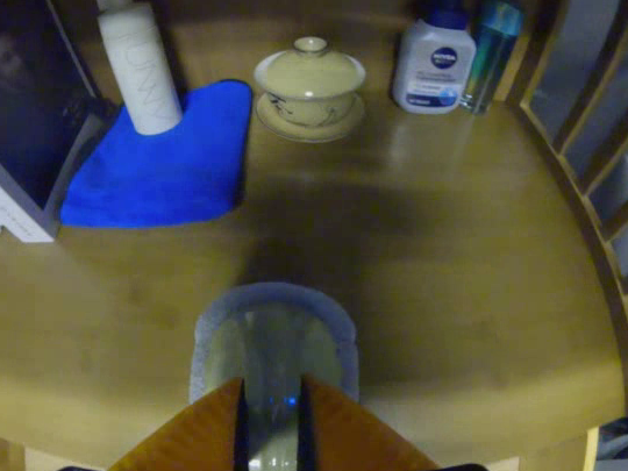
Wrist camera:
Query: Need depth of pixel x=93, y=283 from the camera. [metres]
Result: 0.216 m
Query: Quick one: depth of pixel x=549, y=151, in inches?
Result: 11.0 in
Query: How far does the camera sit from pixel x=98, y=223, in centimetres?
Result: 23.5 cm
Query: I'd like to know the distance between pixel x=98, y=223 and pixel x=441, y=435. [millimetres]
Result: 272 mm
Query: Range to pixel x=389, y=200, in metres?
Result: 0.259 m
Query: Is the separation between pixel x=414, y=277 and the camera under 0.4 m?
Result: Yep
